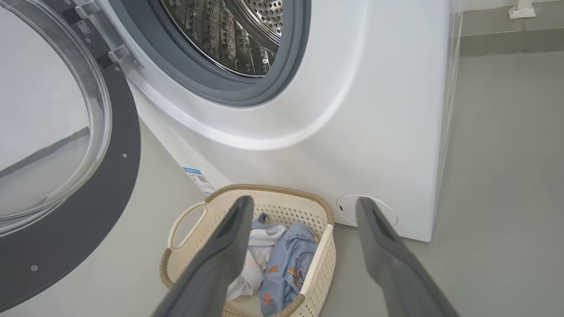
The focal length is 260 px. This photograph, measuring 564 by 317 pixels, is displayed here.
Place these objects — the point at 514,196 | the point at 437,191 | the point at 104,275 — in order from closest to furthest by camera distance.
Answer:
the point at 437,191
the point at 514,196
the point at 104,275

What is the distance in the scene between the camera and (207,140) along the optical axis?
0.51 m

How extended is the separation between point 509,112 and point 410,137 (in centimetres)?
50.4

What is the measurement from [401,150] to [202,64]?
35.8 centimetres

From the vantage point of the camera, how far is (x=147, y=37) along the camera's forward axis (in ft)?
1.39

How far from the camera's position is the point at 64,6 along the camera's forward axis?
0.37 meters

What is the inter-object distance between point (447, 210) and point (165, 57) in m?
0.56

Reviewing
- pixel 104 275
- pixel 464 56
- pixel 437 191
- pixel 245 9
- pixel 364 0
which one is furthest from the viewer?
pixel 464 56

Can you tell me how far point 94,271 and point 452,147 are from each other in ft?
3.00

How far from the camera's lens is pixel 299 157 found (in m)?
0.42

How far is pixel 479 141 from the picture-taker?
1.843ft

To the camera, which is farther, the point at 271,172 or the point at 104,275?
the point at 104,275

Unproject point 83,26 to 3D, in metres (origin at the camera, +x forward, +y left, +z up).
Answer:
(0.393, 0.291, 0.194)

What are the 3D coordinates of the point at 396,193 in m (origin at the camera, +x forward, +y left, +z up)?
(0.372, -0.165, -0.051)

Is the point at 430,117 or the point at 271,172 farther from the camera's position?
the point at 271,172

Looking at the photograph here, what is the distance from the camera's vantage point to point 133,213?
80.1cm

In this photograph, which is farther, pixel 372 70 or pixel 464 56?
pixel 464 56

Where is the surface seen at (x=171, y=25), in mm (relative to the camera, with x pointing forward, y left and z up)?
(457, 188, 227)

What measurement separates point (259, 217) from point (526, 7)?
1005 millimetres

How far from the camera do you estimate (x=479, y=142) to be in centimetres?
56.0

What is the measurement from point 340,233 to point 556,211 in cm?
36.6

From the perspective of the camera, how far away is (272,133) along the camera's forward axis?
43.2 centimetres

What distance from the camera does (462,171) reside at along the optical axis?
0.52 metres
